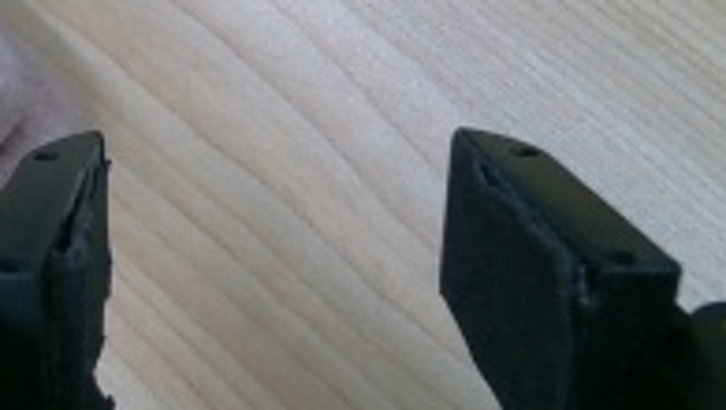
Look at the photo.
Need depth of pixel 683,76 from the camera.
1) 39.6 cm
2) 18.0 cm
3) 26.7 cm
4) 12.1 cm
2
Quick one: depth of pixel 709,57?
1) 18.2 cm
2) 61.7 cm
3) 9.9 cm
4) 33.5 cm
1
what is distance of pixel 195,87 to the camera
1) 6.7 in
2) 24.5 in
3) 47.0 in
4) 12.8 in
1
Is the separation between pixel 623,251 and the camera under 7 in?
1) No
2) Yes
2
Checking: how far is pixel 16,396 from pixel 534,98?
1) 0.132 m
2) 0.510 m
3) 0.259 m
1
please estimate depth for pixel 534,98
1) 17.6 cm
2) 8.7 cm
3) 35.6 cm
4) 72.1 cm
1
